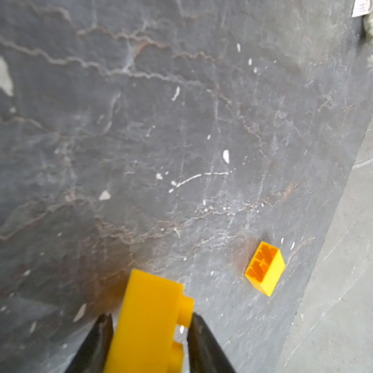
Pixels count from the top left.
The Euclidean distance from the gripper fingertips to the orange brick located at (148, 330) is 15 mm.
